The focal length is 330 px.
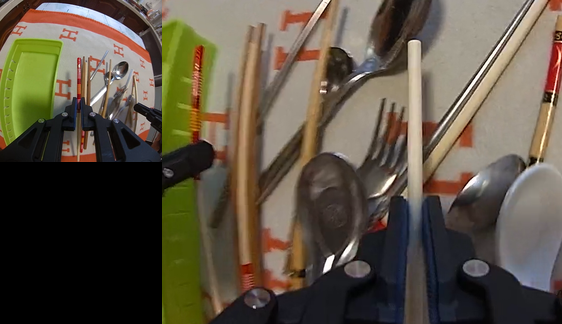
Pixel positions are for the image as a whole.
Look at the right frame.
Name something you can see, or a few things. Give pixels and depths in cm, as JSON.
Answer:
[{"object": "cream chopstick", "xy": [413, 116], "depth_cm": 13.3}]

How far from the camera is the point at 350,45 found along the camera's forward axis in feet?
0.601

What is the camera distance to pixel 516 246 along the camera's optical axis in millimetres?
120

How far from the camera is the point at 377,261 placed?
90 millimetres

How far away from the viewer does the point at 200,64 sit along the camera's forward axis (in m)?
0.198

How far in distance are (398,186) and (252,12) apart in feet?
0.600

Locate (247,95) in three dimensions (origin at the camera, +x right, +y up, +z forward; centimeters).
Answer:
(-7.8, 4.3, 20.7)

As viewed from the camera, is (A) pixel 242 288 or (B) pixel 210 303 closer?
(A) pixel 242 288

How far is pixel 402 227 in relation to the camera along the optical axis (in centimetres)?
10.2

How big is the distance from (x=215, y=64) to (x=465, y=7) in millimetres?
207

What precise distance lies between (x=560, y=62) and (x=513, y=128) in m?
0.040

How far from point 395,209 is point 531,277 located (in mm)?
71

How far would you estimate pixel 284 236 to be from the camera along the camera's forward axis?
201mm

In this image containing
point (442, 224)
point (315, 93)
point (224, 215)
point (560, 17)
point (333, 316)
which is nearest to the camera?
point (333, 316)

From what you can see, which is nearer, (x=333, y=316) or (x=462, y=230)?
(x=333, y=316)

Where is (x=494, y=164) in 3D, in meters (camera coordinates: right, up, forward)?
(0.059, -0.002, 0.136)

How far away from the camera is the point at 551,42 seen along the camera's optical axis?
13.0cm

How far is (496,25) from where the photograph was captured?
5.63 inches
